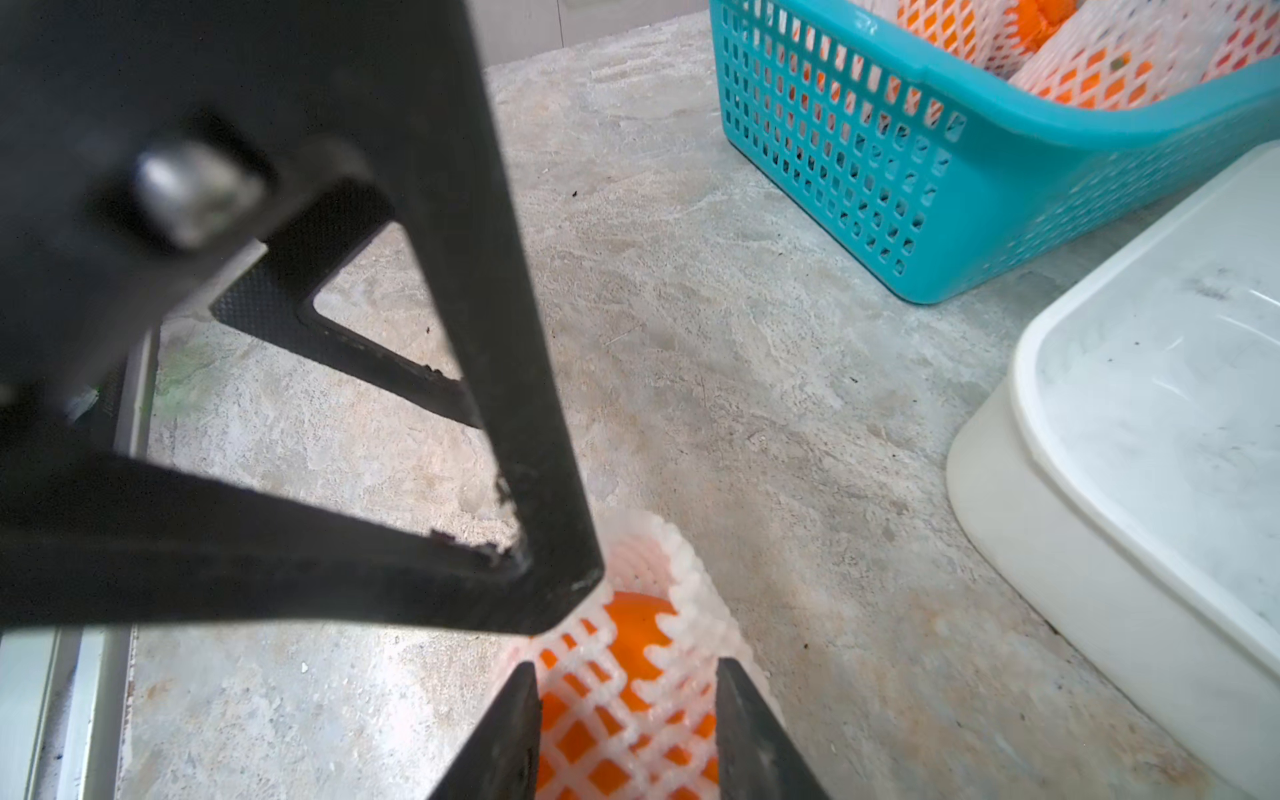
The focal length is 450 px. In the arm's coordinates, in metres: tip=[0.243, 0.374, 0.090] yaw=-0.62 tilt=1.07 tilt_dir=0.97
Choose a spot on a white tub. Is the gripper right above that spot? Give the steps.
White tub: pixel (1113, 465)
Going straight down, the gripper lands at: (629, 712)
Error right in the image ≈ 0.206 m
Error up in the image ≈ 0.085 m
Image right, in the arm's axes = (cos(yaw), sin(yaw)) = (cos(-0.62), sin(-0.62)) = (0.814, -0.581)
Image up, in the arm's axes = (-sin(yaw), cos(yaw)) = (0.581, 0.814)
Move = error right * image right + error up * image up = 0.206 * (0.814, -0.581) + 0.085 * (0.581, 0.814) = (0.217, -0.050) m
Target = tip + move = (0.243, 0.374) + (0.217, -0.050) = (0.460, 0.324) m
Length of the move = sqrt(0.217^2 + (-0.050)^2) = 0.223 m
Lined up (within 0.02 m)? 0.223 >= 0.02, so no
